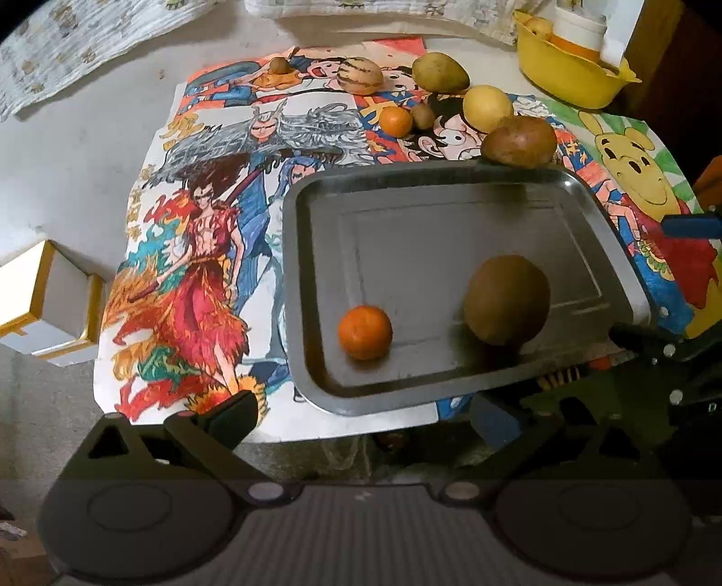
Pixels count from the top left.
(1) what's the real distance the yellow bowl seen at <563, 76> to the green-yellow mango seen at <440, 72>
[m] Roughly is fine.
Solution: Approx. 0.19 m
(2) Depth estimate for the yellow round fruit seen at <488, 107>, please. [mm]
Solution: Approx. 278 mm
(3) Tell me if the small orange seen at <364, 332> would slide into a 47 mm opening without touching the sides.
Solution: Yes
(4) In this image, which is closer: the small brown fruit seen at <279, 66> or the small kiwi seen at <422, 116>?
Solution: The small kiwi
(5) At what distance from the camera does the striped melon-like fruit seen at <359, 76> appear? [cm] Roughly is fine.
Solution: Approx. 31 cm
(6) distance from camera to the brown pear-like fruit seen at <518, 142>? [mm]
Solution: Approx. 247 mm
